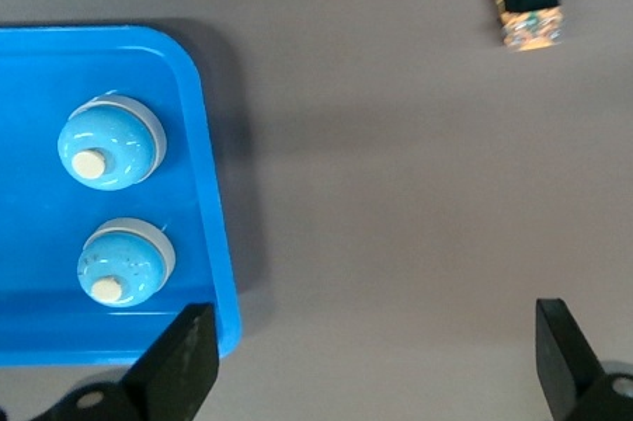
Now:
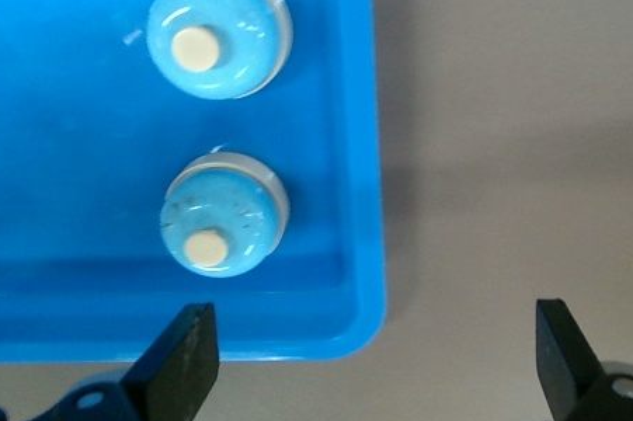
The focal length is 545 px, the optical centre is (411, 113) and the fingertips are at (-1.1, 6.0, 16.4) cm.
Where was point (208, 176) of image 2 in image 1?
[108, 238]
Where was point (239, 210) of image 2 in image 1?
[131, 263]
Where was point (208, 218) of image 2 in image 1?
[108, 269]
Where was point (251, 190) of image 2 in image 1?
[140, 247]
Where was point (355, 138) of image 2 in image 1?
[207, 214]
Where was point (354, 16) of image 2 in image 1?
[198, 138]
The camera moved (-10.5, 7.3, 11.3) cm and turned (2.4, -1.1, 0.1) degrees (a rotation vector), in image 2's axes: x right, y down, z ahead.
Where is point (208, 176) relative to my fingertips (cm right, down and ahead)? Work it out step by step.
In image 1: (108, 238)
Lens distortion: small
Without the rotation = (108, 238) rotated by (-2.4, 1.1, -0.1) degrees = (119, 261)
Shift in x = 119 − 208 = -89 px
Pixels from centre = 119 − 411 = -292 px
Depth = (focal length × move right − pixels from centre × move ahead) / shift = (545 × (-10.5) − (-292) × 11.3) / (-89) = (-5722.5 − (-3299.6)) / (-89) = -2422.9 / (-89) = 27.2 cm
Right of the camera = (x − centre x) × depth / focal length = (208 − 411) × 27.2 / 545 = -10.1 cm
Down from the camera = (y − centre y) × depth / focal length = (176 − 113) × 27.2 / 545 = 3.1 cm
From the fingertips = (right, down, depth) − fingertips = (-10.1, 3.1, 27.2) − (-1.1, 6.0, 16.4) = (-9.0, -2.9, 10.8) cm
Between the fingers? no
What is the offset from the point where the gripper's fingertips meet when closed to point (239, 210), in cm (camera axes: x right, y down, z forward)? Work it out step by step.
In image 1: (131, 263)
Lens distortion: small
Without the rotation = (131, 263) rotated by (-2.4, 1.1, -0.1) degrees = (141, 287)
Shift in x = 141 − 239 = -98 px
Pixels from centre = 141 − 411 = -270 px
Depth = (focal length × move right − pixels from centre × move ahead) / shift = (545 × (-10.5) − (-270) × 11.3) / (-98) = (-5722.5 − (-3051)) / (-98) = -2671.5 / (-98) = 27.3 cm
Right of the camera = (x − centre x) × depth / focal length = (239 − 411) × 27.3 / 545 = -8.6 cm
Down from the camera = (y − centre y) × depth / focal length = (210 − 113) × 27.3 / 545 = 4.9 cm
From the fingertips = (right, down, depth) − fingertips = (-8.6, 4.9, 27.3) − (-1.1, 6.0, 16.4) = (-7.5, -1.1, 10.9) cm
Between the fingers? no
